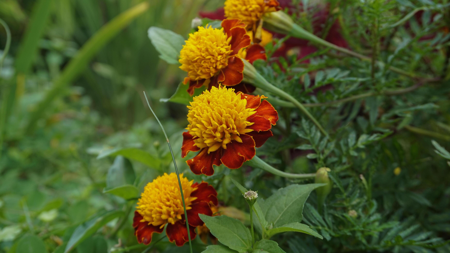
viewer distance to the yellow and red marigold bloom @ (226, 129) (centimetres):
18.6
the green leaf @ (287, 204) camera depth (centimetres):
20.2
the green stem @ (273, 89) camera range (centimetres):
21.5
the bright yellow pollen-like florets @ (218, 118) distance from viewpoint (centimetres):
18.4
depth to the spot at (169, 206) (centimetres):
20.7
